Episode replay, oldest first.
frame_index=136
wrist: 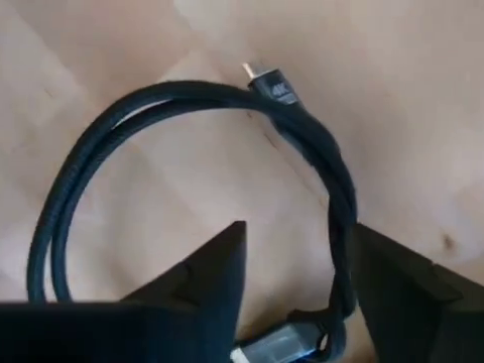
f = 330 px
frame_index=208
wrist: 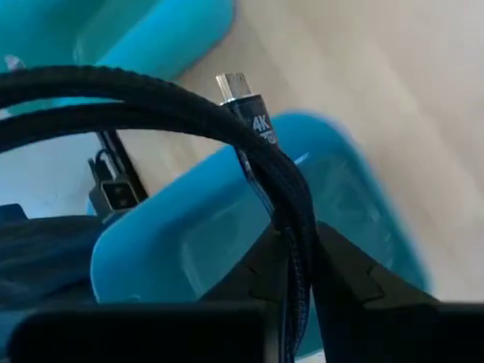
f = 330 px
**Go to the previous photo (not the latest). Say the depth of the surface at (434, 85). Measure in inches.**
4.8

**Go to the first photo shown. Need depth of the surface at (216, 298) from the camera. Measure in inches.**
2.7

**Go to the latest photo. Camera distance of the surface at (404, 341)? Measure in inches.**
1.7

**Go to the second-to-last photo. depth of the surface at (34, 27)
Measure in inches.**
5.0

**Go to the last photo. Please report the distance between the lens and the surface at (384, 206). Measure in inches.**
11.9

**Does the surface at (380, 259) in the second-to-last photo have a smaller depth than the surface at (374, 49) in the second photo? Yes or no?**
Yes.

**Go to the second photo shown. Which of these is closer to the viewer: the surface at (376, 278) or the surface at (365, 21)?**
surface at (376, 278)

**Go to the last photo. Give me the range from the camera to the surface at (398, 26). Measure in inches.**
12.0

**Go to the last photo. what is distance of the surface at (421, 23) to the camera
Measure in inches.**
11.7

